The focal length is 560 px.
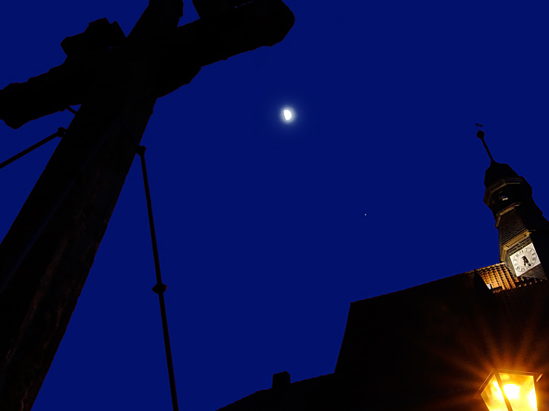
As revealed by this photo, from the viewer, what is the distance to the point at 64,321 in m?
2.61

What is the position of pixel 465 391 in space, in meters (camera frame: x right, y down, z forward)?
(4.52, 4.42, 13.45)

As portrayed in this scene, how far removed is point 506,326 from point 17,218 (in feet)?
51.9

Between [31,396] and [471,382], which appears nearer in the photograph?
[31,396]

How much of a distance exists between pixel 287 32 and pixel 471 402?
11700mm

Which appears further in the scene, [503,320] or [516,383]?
[503,320]

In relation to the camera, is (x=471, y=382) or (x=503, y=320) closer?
(x=471, y=382)

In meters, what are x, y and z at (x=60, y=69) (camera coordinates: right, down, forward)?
(-1.57, -1.00, 4.12)

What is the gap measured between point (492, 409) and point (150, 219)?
591 centimetres

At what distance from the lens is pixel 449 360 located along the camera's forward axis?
15.5 m

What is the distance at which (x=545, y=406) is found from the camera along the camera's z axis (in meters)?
12.6

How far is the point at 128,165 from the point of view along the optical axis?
133 inches

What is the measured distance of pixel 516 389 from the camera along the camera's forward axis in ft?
23.8

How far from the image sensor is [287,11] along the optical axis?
13.7ft

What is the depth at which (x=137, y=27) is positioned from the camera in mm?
4300

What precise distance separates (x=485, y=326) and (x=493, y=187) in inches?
492

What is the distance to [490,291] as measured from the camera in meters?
17.6

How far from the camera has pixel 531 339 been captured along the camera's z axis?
49.3 feet

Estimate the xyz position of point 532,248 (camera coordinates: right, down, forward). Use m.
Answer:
(10.13, 1.67, 22.40)

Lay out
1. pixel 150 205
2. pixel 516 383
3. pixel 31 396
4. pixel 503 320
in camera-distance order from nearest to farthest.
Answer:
1. pixel 31 396
2. pixel 150 205
3. pixel 516 383
4. pixel 503 320

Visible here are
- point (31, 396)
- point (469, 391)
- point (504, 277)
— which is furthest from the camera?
point (504, 277)

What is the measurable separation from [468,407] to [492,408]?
6.37m

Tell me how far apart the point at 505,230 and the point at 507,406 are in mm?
19177
